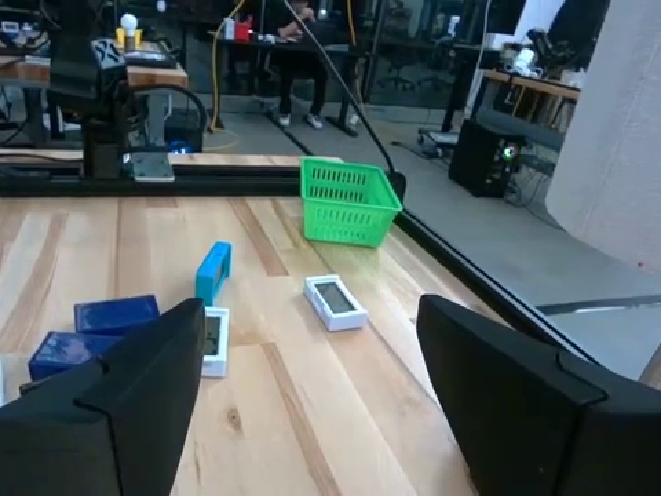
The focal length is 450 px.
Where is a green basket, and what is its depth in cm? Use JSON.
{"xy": [342, 190], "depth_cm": 62.4}
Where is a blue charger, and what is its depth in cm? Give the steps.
Position in the image: (109, 317)
Edge pixels: (74, 322), (159, 312)
Apparent size = √((159 − 74)² + (322 − 312)²) = 86 px
Actual size ≈ 6.2 cm
Distance = focal length × actual size / apparent size = 450 × 6.2 / 86 = 32.4 cm
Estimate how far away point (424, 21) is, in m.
4.382
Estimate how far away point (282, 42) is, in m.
3.681
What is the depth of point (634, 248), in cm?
16.1
